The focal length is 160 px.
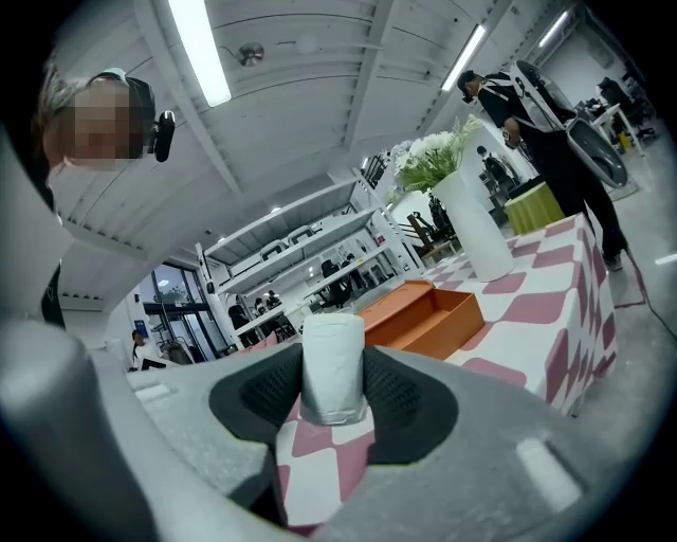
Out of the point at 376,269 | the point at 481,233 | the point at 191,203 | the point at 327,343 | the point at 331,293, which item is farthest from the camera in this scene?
the point at 376,269

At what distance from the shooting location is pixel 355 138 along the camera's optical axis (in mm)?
2129

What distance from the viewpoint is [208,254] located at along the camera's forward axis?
4.538 feet

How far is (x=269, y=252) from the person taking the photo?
1671 mm

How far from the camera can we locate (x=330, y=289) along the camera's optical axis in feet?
9.787

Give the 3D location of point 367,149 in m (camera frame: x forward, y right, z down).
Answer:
(2.550, 0.607, -2.185)

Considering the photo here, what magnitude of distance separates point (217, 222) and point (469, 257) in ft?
9.189

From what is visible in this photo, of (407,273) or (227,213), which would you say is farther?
(227,213)

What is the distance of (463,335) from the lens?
7.12 inches

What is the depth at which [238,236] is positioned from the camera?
1474mm

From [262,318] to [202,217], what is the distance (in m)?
1.909

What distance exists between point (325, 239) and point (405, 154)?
58.24 inches

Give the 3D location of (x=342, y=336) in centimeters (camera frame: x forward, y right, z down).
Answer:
(9.1, 0.4, 4.1)

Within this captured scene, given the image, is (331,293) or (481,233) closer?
(481,233)

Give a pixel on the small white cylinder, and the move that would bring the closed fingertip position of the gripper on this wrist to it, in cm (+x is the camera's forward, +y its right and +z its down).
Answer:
(332,366), offset (-2.3, 0.6, 0.5)

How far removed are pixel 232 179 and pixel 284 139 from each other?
88.0 cm

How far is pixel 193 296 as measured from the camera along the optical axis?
5.245 metres

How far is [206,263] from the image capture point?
1.360m
